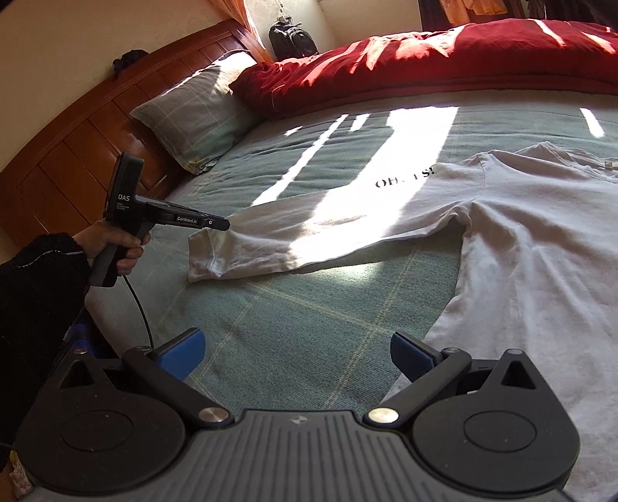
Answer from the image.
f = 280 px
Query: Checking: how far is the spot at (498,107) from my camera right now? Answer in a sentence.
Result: Along the camera's viewing axis, the spot at (498,107) is 0.41 m out.
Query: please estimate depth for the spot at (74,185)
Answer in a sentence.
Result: From the lens, the spot at (74,185) is about 0.75 m away.
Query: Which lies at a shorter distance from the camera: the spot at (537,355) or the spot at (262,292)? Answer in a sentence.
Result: Weighing the spot at (537,355) against the spot at (262,292) for camera distance, the nearer is the spot at (537,355).
